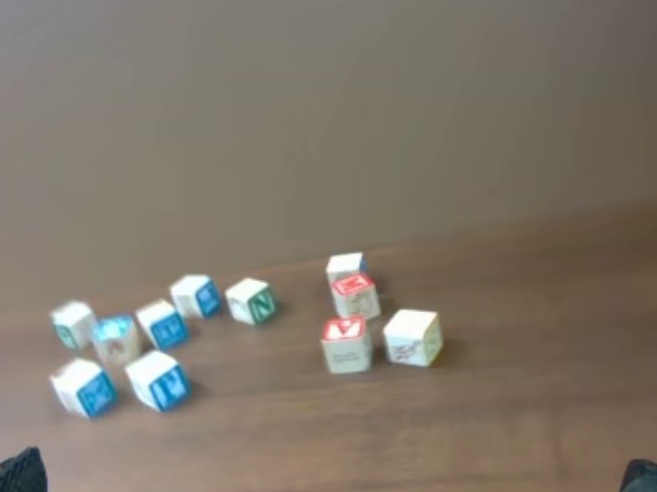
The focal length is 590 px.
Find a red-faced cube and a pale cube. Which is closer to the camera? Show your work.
Red-faced cube: pixel (356, 292), depth ≈ 49.2 cm
Pale cube: pixel (157, 376), depth ≈ 44.5 cm
Depths: 44.5 < 49.2
Answer: pale cube
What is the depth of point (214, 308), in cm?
58.1
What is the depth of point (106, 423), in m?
0.452
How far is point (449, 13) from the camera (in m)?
0.522
